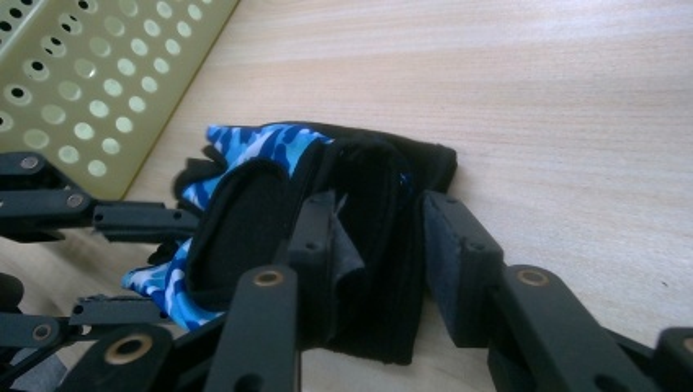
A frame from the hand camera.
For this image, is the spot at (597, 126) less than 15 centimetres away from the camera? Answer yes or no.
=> yes
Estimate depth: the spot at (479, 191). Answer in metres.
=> The camera is separated from the spot at (479, 191) by 0.115 metres.
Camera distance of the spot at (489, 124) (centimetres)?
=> The spot at (489, 124) sits 12.4 centimetres from the camera.
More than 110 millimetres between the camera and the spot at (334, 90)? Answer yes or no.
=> yes
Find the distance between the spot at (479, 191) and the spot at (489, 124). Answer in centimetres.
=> The Euclidean distance from the spot at (479, 191) to the spot at (489, 124) measures 2.6 centimetres.
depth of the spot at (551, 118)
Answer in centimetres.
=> The distance between the lens and the spot at (551, 118) is 11.4 centimetres.
